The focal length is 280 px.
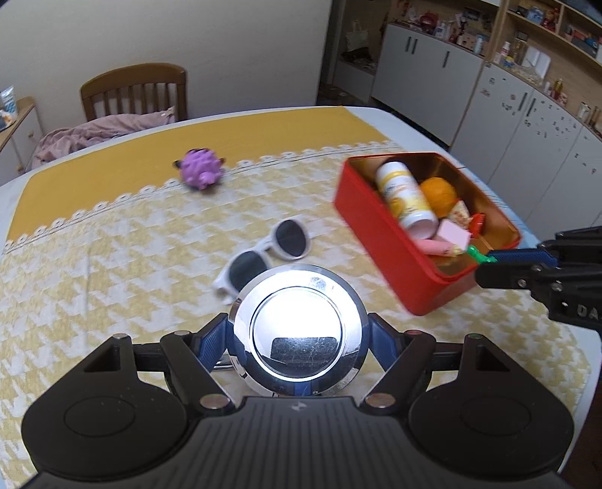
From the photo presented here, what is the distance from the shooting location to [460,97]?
166.3cm

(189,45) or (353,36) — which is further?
(353,36)

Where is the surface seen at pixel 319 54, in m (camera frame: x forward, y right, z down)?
(1.140, 0.091, -0.917)

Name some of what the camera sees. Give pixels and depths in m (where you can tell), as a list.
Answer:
- pawn [477, 256]
- round chrome tin [299, 327]: 0.132 m

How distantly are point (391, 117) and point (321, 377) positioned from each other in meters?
0.644

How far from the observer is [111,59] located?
69.5cm

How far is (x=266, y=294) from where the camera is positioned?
0.139m

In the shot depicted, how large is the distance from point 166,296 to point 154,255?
0.053 meters

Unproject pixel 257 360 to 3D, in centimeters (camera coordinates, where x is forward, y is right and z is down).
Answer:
(12.6, -2.1, 5.5)

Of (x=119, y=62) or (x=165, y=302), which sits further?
(x=119, y=62)

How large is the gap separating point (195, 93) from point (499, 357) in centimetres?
125.3

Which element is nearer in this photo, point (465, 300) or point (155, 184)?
point (465, 300)

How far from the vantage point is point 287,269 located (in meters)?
0.145

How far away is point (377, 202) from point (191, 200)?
0.712 feet

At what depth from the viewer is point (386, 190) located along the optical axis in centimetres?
33.2

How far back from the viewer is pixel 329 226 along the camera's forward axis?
326 mm

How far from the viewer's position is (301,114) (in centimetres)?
52.4

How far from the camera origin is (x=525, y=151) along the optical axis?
4.493 ft
